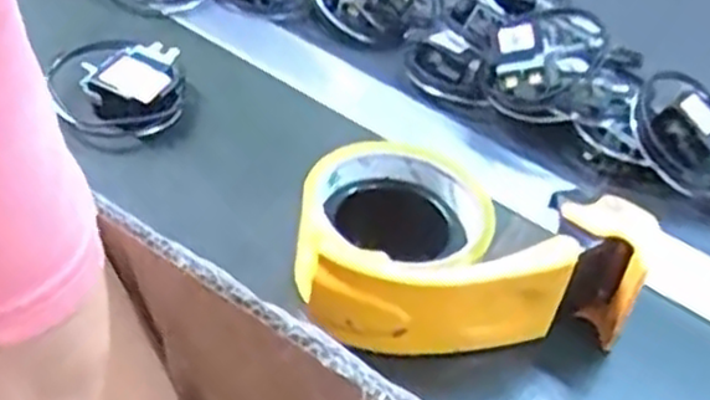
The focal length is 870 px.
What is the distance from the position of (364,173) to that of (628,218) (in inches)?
5.25

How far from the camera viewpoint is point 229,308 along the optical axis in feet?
0.90

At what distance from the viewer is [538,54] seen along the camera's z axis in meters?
0.53

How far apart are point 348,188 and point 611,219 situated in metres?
0.13

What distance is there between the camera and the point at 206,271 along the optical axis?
0.912 ft

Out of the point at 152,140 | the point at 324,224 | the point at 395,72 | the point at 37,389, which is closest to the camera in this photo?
the point at 37,389

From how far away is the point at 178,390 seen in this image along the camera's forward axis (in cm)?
30.4

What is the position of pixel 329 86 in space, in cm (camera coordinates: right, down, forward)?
(-1.8, -7.9, 60.4)

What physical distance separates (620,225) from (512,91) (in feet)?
0.45

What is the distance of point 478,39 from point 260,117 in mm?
150

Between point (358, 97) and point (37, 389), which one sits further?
point (358, 97)

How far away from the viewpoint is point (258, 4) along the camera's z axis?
0.63 m

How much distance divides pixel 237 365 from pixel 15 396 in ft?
0.23

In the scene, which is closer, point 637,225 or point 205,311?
point 205,311

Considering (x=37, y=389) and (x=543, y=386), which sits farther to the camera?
(x=543, y=386)

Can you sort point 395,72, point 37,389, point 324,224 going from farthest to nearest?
point 395,72, point 324,224, point 37,389

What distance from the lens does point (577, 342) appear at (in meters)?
0.44

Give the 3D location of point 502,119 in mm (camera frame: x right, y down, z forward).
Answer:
(93, -51, 554)

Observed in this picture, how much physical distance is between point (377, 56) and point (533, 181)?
5.58 inches

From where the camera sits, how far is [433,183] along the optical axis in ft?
1.48

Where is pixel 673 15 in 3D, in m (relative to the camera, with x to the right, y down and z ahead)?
(0.301, -0.174, 0.833)

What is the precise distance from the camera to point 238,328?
274 millimetres

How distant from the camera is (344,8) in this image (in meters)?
0.62
